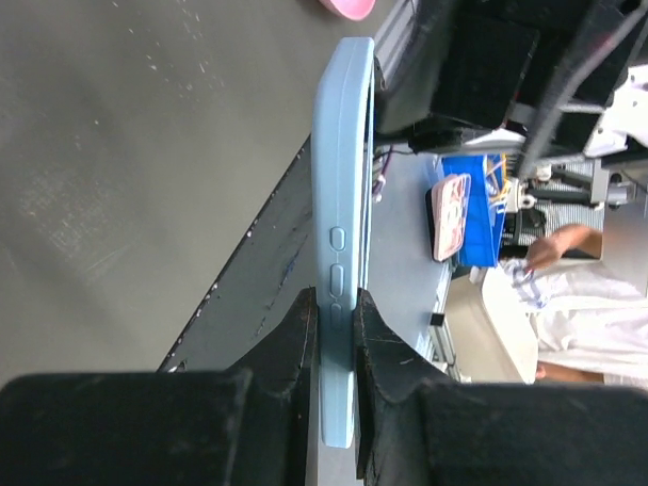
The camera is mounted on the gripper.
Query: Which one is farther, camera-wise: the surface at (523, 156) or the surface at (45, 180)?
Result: surface at (45, 180)
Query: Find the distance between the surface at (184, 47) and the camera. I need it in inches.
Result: 10.9
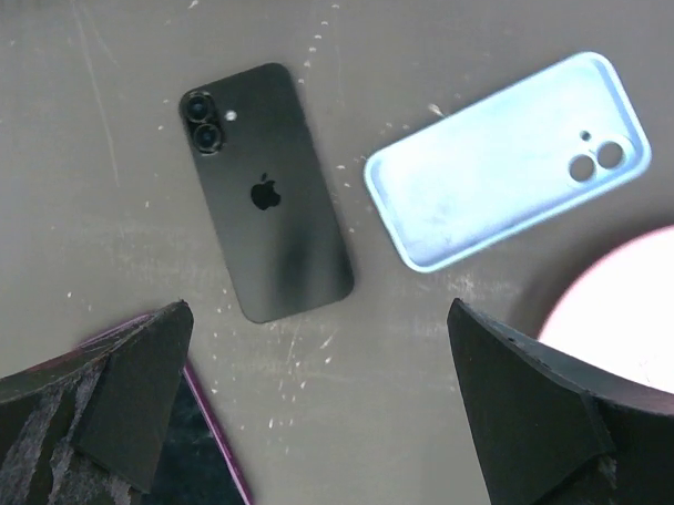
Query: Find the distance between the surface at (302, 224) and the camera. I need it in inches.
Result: 10.2
